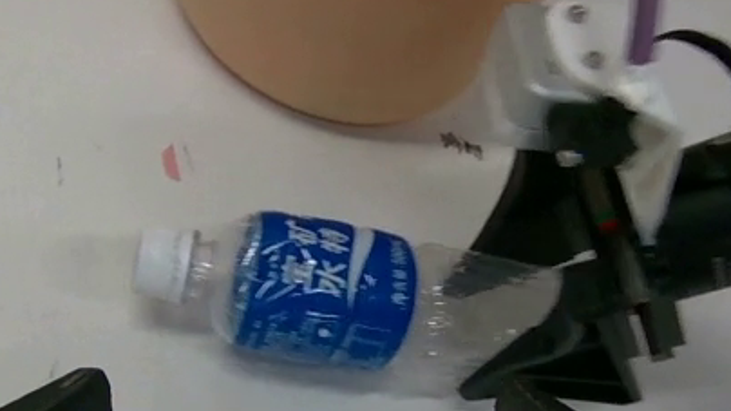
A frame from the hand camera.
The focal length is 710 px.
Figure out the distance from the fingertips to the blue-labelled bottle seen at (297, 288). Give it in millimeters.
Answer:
133 mm
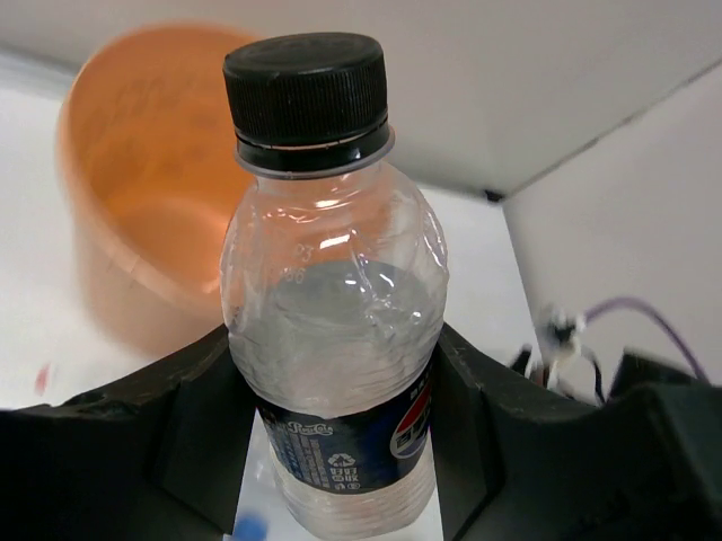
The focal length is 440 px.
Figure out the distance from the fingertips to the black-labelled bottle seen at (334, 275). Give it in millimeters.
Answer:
58 mm
